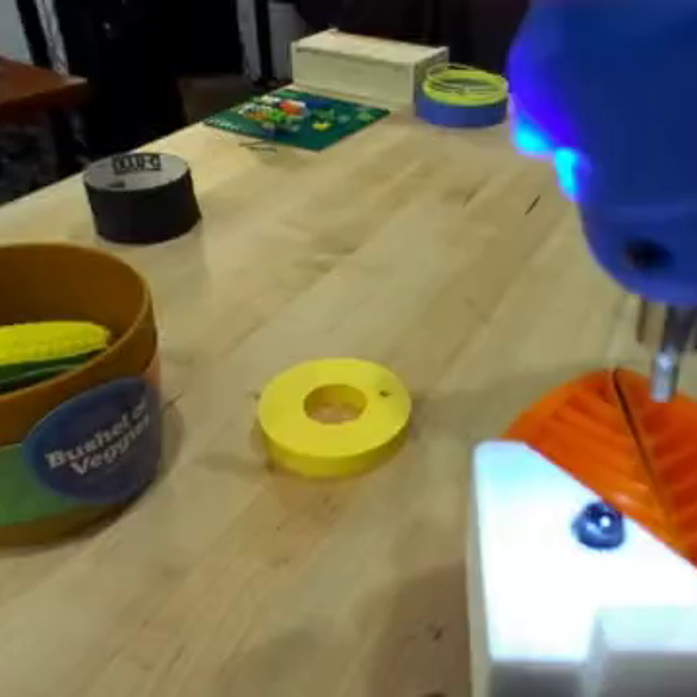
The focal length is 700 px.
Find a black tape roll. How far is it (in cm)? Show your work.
Pixel: (144, 198)
Edge pixels: (90, 209), (192, 186)
Apparent size = sqrt((192 - 90)^2 + (209 - 186)^2) = 105 px
Physical size ≈ 8.3 cm
Depth = focal length * physical size / apparent size = 700 * 8.3 / 105 = 55.3 cm
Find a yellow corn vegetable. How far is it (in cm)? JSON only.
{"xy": [6, 357], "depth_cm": 34.4}
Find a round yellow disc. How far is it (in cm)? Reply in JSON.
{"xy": [333, 415], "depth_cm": 42.3}
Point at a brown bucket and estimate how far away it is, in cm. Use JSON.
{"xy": [22, 455], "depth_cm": 29.7}
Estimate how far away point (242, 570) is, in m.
0.34
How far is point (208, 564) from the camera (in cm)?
33.7
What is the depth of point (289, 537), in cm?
35.2
